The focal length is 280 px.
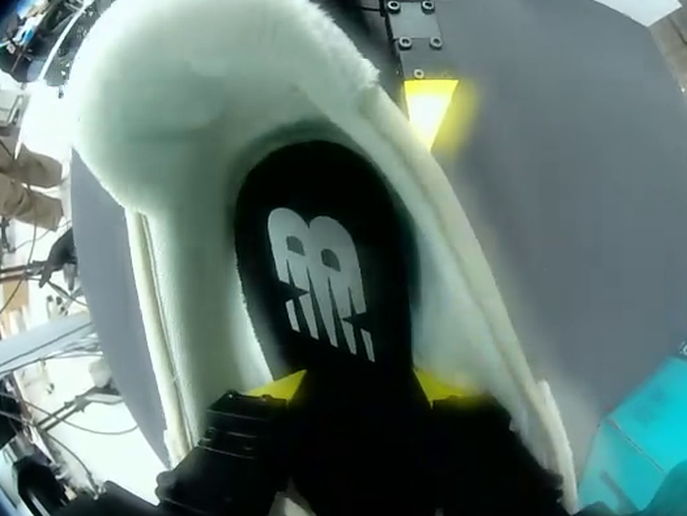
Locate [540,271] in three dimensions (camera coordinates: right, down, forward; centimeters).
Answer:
(10.3, 0.6, 11.8)

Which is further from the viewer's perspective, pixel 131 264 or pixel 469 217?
pixel 131 264

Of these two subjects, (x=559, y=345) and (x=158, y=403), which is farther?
(x=158, y=403)

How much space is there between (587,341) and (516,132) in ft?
0.443

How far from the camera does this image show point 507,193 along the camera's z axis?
4.61 inches

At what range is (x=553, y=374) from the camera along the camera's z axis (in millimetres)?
121

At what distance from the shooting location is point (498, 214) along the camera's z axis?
119 millimetres

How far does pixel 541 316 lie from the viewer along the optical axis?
4.70 inches

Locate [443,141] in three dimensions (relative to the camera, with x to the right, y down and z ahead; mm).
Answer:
(47, -57, 119)

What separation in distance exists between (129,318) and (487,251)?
0.225 meters

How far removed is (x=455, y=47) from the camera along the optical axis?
11.2 cm

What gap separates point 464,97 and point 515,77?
0.041 metres

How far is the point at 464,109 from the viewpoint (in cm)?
11.6

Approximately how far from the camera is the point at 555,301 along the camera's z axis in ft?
0.387

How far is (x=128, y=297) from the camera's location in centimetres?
14.4

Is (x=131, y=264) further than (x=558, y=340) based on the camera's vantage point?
Yes

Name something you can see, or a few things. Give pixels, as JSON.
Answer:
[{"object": "shoe", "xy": [217, 33]}, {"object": "black insole", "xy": [327, 269]}]

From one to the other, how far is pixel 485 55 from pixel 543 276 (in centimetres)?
13.0
